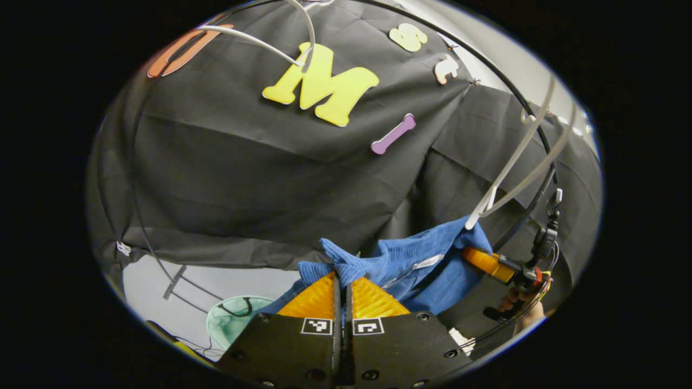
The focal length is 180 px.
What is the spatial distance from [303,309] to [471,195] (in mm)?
924

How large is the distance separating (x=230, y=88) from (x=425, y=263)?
0.647 m

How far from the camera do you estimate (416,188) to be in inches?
37.76

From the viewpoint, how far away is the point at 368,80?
1.582 ft

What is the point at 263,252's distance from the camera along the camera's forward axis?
3.399ft

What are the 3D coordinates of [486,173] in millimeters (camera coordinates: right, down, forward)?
(679, -141, 616)

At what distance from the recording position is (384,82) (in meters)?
0.512

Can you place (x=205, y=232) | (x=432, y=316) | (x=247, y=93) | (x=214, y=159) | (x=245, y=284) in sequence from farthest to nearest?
(x=245, y=284) > (x=205, y=232) > (x=214, y=159) > (x=247, y=93) > (x=432, y=316)

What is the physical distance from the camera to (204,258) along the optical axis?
0.797 metres

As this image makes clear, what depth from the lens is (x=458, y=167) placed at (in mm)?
753

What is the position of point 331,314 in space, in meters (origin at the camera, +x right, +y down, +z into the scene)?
(-0.007, 0.072, 0.076)

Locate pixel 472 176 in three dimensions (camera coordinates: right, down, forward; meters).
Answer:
(0.649, -0.128, 0.700)

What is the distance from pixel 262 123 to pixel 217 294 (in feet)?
3.933

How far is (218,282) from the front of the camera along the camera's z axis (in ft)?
2.696

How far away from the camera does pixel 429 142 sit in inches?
32.17

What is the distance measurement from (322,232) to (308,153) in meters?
0.573

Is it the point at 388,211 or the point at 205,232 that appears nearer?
the point at 205,232

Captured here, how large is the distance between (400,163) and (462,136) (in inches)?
15.78

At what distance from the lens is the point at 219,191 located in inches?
22.29

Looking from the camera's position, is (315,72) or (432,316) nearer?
(432,316)

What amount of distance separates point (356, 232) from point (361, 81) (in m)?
0.899

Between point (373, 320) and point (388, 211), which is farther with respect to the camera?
point (388, 211)

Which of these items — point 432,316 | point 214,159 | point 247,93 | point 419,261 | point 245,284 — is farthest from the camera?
point 245,284
